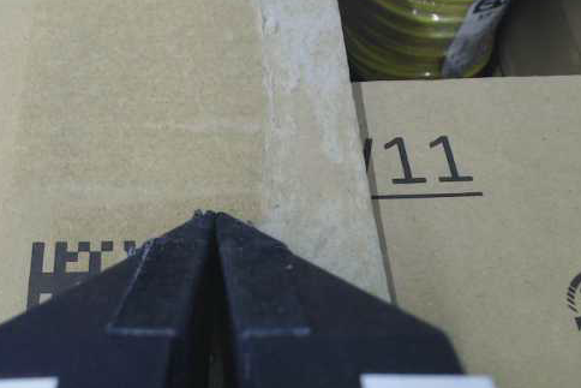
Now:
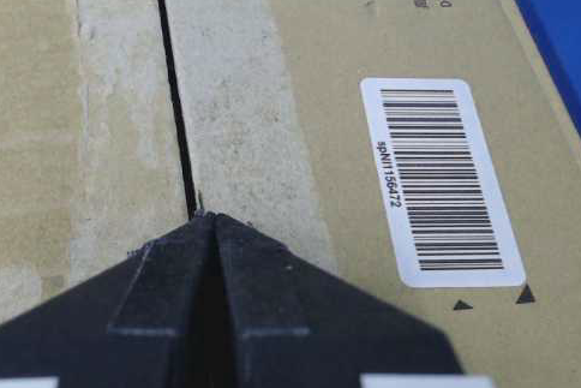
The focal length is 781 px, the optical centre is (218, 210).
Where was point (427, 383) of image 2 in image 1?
on the gripper
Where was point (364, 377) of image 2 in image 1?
on the gripper
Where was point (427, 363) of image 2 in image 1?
on the gripper
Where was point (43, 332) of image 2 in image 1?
on the gripper
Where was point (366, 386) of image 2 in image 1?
on the gripper
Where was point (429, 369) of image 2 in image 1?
on the gripper
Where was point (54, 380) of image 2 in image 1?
on the gripper
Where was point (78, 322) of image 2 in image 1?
on the gripper
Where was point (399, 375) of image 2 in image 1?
on the gripper
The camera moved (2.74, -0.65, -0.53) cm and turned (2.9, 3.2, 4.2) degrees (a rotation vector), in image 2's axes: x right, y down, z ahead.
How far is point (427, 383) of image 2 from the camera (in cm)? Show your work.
Same point in image 1: it moves with the camera, so can't triangulate
Estimated depth ≈ 8.3 cm
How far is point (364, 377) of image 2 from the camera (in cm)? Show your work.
Same point in image 1: it moves with the camera, so can't triangulate
Estimated depth ≈ 8.4 cm
